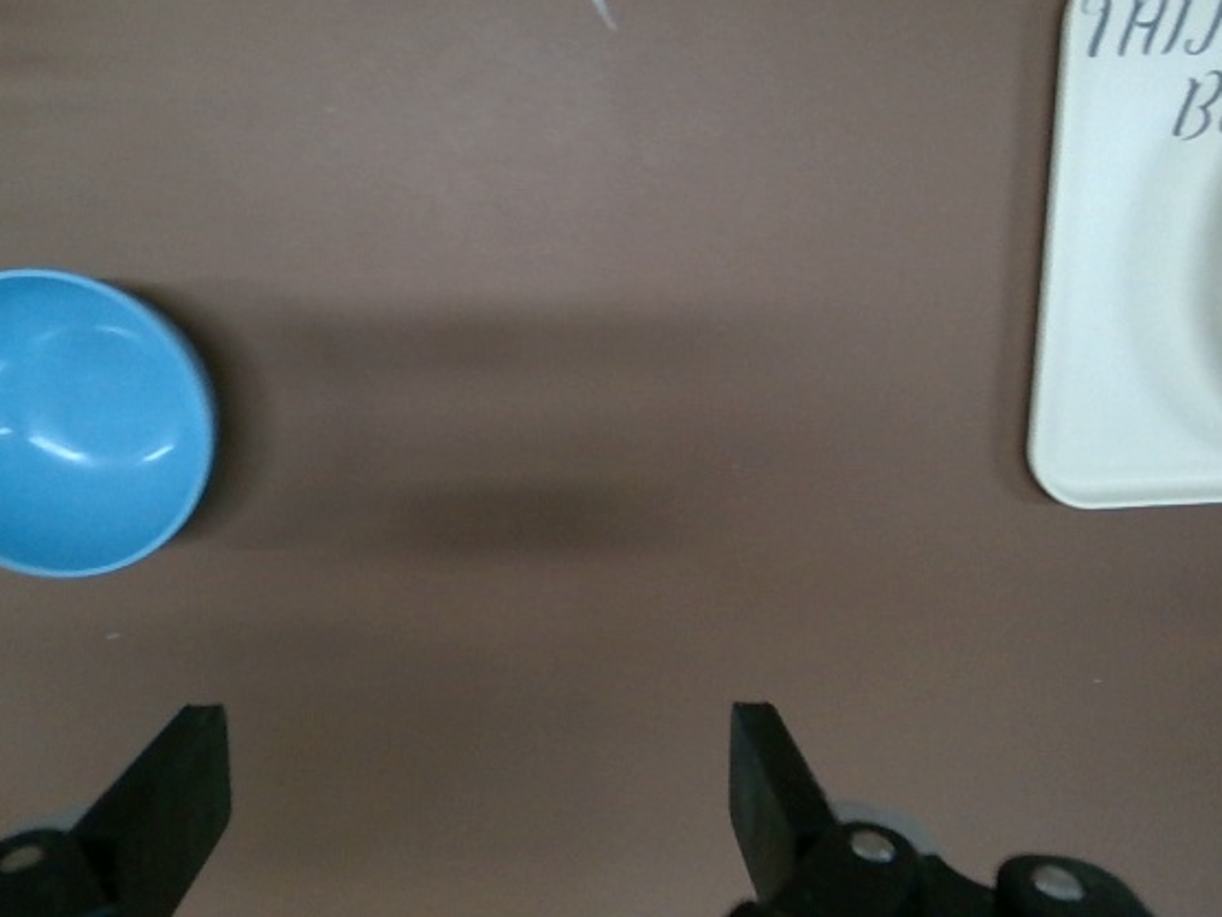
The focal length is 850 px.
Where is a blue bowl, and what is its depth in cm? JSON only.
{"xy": [49, 422], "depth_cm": 39.8}
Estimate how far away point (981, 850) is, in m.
0.475
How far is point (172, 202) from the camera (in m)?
0.393
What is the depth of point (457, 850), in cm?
46.5
